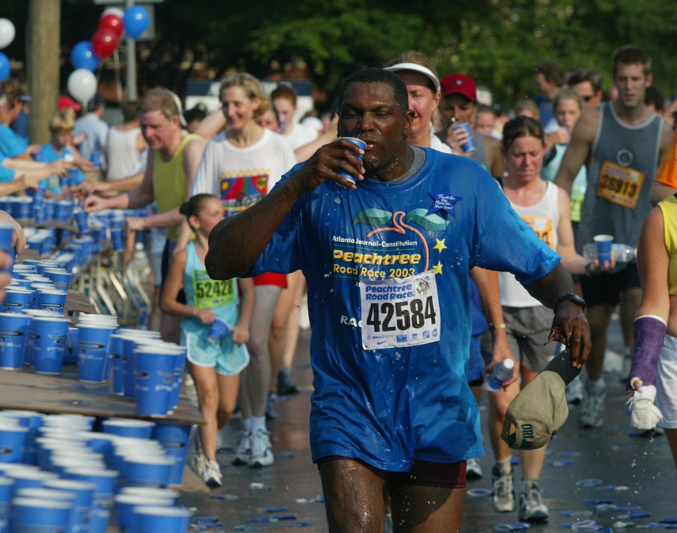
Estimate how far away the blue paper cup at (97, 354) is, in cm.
966.4
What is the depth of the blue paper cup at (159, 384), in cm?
882.8
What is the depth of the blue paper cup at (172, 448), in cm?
861.7
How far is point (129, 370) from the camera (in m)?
9.23
